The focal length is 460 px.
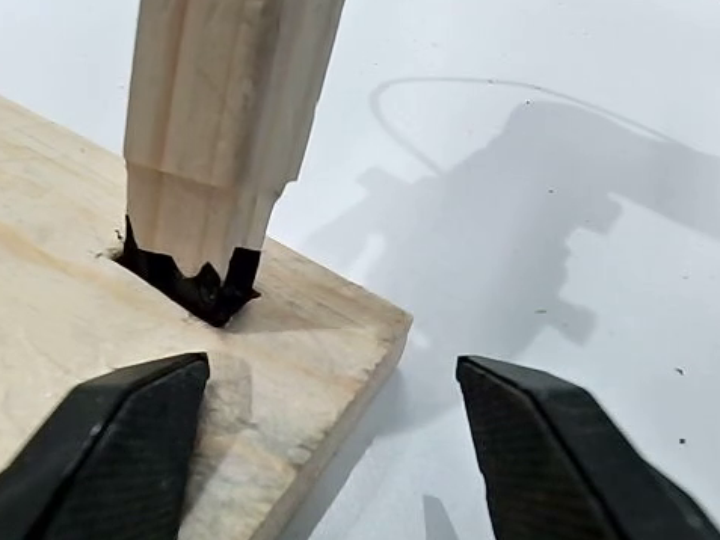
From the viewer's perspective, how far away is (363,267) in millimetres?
159

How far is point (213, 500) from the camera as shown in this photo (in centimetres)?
7.8

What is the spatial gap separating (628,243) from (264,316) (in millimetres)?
143

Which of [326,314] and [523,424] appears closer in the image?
[523,424]

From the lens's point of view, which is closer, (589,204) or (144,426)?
(144,426)

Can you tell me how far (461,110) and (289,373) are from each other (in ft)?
0.621

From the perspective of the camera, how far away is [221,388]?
9.5cm

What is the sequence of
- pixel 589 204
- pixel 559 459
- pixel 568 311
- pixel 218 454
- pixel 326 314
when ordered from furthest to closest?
1. pixel 589 204
2. pixel 568 311
3. pixel 326 314
4. pixel 218 454
5. pixel 559 459

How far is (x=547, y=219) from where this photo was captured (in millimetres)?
188

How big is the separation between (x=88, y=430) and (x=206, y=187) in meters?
0.061

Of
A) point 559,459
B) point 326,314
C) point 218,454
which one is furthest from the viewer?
point 326,314

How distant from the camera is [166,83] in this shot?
0.091m

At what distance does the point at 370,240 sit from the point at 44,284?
0.102m

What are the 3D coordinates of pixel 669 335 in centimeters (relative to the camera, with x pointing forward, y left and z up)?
(14.8, -9.6, -2.1)

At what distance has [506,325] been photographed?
0.145 meters

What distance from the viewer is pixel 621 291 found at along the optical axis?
0.528 ft

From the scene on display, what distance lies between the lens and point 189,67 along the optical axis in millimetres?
89

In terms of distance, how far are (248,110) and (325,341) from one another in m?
0.051

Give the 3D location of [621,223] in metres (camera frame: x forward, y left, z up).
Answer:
(0.191, -0.101, 0.017)

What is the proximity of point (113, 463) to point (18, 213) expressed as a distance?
0.104 metres

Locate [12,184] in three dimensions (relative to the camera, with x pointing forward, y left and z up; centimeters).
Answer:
(13.6, 10.4, 2.6)

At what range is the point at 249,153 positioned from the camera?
0.322 ft

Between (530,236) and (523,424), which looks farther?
(530,236)
